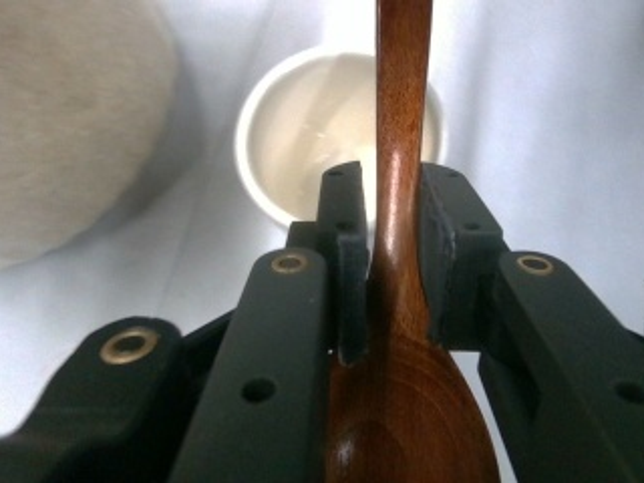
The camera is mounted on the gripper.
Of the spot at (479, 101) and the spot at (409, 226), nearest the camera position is the spot at (409, 226).
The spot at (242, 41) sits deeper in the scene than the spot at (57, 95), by 8.7 cm.
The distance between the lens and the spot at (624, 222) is 17.7 cm.
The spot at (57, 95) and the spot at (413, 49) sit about 11.0 cm from each other.
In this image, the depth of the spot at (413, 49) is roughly 9.4 cm.
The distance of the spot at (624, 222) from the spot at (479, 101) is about 8.4 cm.
